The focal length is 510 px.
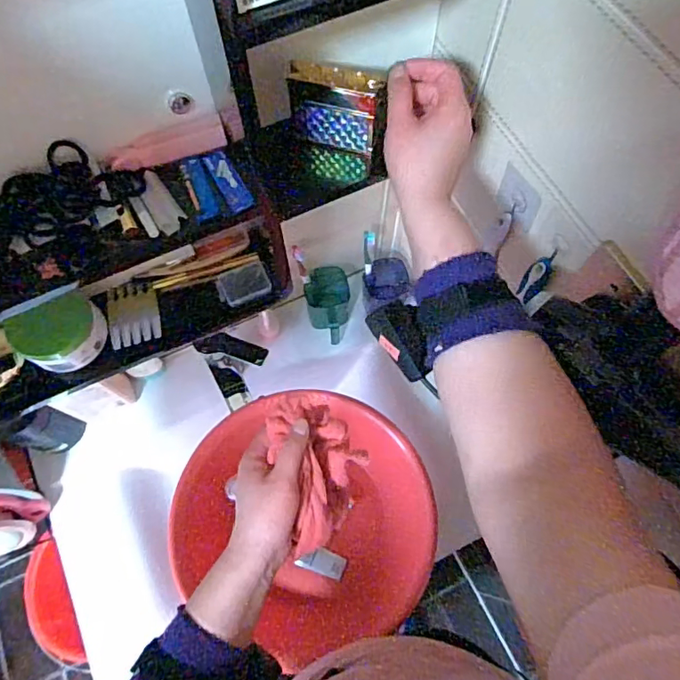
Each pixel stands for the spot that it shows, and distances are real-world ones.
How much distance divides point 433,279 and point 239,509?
0.253 meters

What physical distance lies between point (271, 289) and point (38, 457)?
52.6 centimetres

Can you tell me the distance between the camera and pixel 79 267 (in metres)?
0.457

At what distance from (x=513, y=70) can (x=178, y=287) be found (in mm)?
446

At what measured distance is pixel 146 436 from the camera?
2.918 feet

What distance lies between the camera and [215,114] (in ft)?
1.576

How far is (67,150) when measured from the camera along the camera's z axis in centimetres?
45.6

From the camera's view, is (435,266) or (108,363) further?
(108,363)

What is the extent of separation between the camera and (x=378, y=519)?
795 millimetres

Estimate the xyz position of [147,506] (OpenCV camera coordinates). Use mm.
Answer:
(-331, 287, 880)

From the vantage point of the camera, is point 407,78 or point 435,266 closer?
point 435,266

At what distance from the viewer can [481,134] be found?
54.1cm

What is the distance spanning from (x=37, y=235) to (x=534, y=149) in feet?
1.504

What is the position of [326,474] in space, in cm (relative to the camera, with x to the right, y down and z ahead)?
(-1.3, 13.0, 49.5)

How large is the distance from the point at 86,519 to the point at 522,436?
2.576ft

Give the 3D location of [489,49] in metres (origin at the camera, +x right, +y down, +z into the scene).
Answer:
(0.138, -0.270, 0.475)

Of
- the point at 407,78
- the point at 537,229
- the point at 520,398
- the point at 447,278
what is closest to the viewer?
the point at 520,398

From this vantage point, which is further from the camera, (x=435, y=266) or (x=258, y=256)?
(x=258, y=256)

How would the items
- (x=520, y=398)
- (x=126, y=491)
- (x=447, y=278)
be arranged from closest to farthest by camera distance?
(x=520, y=398) < (x=447, y=278) < (x=126, y=491)

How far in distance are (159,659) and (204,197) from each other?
38.7 centimetres

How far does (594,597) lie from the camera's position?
0.848 feet

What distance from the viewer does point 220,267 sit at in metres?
0.660

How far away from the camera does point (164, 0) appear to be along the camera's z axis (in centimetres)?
42.4
